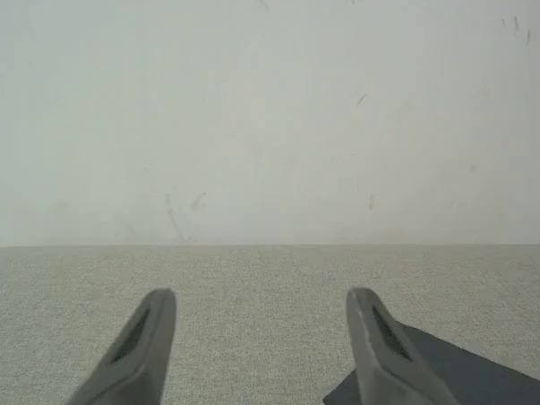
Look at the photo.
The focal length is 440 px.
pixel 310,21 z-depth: 19.2 in
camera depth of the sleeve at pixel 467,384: 9.9 in
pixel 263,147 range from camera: 21.5 in
